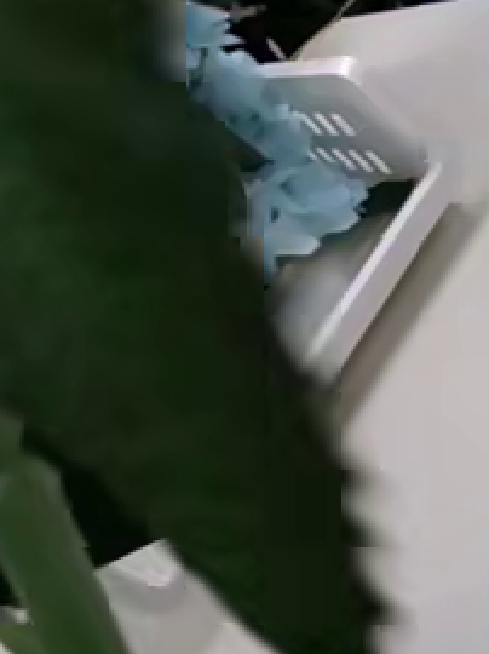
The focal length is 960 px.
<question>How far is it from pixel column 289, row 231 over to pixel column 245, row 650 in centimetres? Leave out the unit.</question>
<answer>27.1</answer>
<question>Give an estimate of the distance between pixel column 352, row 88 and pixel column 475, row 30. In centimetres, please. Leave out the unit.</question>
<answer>19.4</answer>
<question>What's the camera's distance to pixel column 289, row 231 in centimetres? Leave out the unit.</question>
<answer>64.7</answer>
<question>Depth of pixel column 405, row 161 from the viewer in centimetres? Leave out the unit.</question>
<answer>64.1</answer>
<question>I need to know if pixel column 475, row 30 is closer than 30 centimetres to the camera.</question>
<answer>no</answer>
